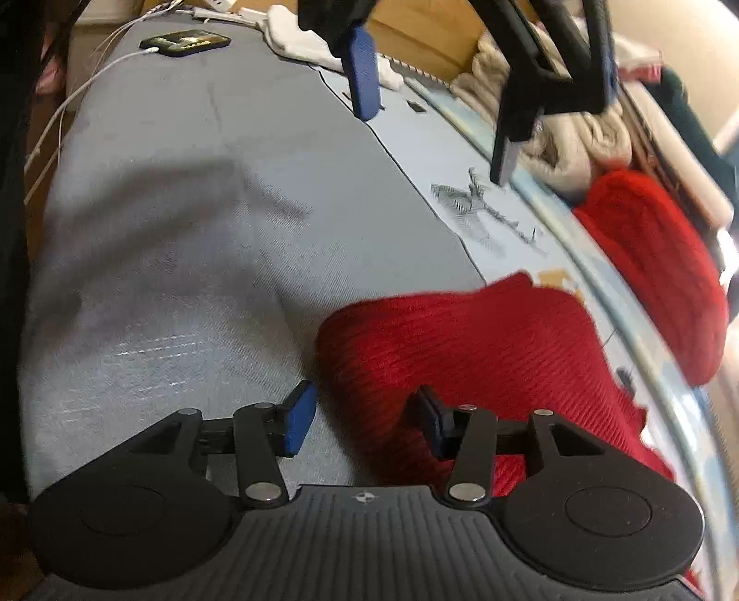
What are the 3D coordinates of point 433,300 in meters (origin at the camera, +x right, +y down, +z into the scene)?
(0.039, -0.006, 0.201)

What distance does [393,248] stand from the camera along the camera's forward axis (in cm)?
26.5

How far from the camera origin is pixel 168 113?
233 mm

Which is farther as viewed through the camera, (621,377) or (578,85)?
(621,377)

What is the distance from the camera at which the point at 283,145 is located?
0.280 metres

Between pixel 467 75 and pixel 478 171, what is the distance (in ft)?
2.086

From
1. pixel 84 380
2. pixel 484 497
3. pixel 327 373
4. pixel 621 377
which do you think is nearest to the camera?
pixel 484 497

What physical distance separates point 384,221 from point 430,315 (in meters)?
0.120

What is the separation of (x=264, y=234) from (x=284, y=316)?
0.061 metres

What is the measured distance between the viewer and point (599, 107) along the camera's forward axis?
8.2 centimetres

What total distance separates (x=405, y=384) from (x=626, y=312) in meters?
0.599

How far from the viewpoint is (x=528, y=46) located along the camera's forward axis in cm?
8.7

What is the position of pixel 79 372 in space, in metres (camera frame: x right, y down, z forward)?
(-0.119, 0.026, 0.105)

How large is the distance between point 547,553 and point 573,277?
0.525 m

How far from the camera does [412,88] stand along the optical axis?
2.323 ft

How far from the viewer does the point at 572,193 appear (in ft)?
2.387

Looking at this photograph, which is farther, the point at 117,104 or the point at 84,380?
the point at 117,104

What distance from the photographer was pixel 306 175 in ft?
0.879

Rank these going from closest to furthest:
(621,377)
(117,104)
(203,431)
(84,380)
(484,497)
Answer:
(484,497), (203,431), (84,380), (117,104), (621,377)

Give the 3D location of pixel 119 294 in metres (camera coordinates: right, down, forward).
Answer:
(-0.118, -0.008, 0.135)

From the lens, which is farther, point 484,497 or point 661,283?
point 661,283

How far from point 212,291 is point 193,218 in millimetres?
55

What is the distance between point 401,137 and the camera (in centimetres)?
43.2
